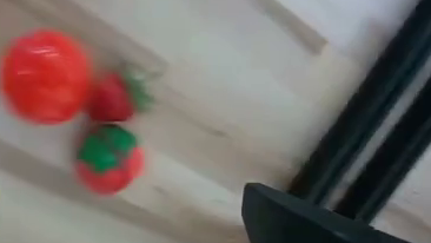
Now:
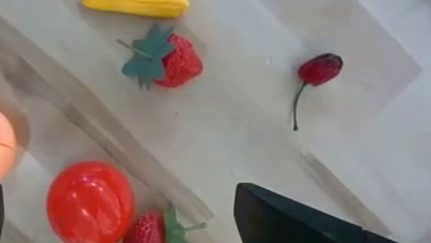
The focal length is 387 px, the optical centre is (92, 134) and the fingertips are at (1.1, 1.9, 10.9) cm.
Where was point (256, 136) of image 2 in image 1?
out of view
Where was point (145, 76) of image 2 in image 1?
out of view
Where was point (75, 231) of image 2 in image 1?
[37, 108]
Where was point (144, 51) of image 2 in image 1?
out of view
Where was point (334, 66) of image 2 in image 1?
out of view
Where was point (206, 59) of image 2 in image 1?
out of view
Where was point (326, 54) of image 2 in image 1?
out of view
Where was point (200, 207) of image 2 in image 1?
[153, 57]
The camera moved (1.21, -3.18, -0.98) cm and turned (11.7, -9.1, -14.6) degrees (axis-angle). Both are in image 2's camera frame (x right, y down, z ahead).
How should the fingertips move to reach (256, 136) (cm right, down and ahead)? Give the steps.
In image 1: out of view, so can't triangulate
Depth: about 25.7 cm
Right of the camera = (x - centre x) * depth / focal length = (256 - 92) * 25.7 / 387 = 10.9 cm
Down from the camera = (y - centre y) * depth / focal length = (136 - 134) * 25.7 / 387 = 0.1 cm
From the fingertips = (right, down, depth) - fingertips = (10.9, 0.1, 25.7) - (1.1, 1.9, 10.9) = (9.8, -1.8, 14.8) cm
Between the fingers? no
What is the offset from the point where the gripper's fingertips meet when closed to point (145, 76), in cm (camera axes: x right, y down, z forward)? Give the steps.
In image 1: out of view, so can't triangulate
Depth: about 24.3 cm
Right of the camera = (x - centre x) * depth / focal length = (145 - 92) * 24.3 / 387 = 3.3 cm
Down from the camera = (y - centre y) * depth / focal length = (76 - 134) * 24.3 / 387 = -3.6 cm
From the fingertips = (right, down, depth) - fingertips = (3.3, -3.6, 24.3) - (1.1, 1.9, 10.9) = (2.2, -5.5, 13.4) cm
Between the fingers? no
